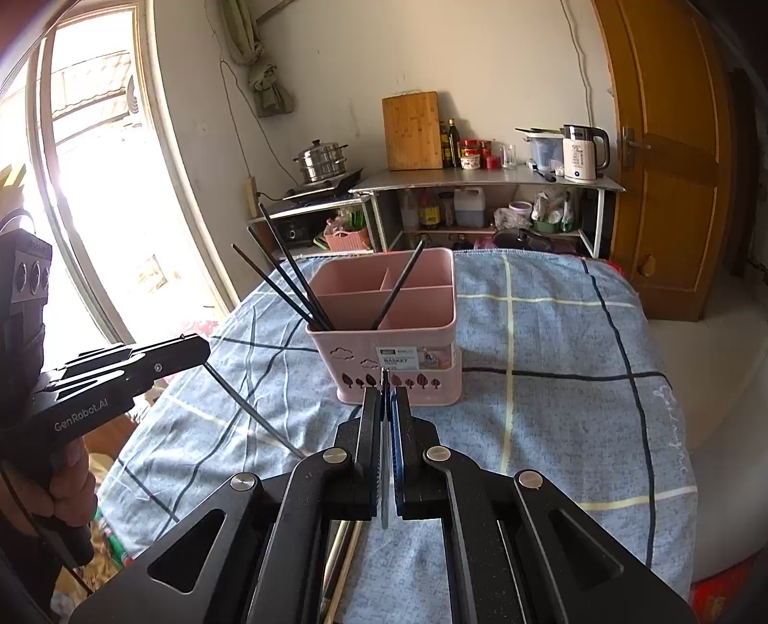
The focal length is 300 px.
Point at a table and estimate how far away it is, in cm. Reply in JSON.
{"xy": [576, 384], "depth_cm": 28.1}
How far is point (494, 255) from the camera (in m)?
0.537
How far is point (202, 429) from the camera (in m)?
0.342
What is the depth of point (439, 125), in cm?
125.6
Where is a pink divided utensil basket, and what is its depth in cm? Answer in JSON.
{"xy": [399, 365], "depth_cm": 29.2}
